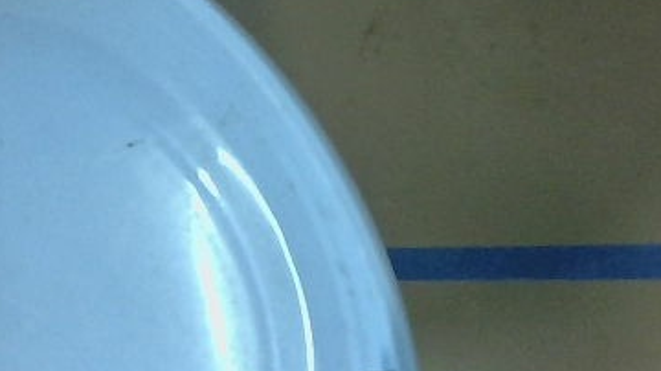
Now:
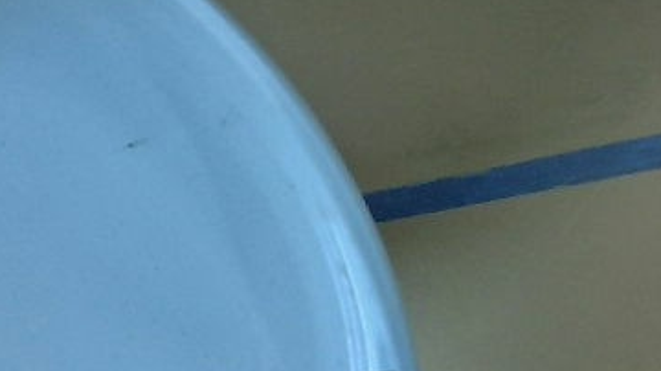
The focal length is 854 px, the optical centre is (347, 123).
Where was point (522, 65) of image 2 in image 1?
out of view
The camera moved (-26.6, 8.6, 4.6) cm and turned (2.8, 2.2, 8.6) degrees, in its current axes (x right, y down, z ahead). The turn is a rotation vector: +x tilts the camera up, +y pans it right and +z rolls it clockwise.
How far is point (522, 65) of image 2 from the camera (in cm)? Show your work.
In image 1: out of view, so can't triangulate
Depth by eye ≈ 23.7 cm
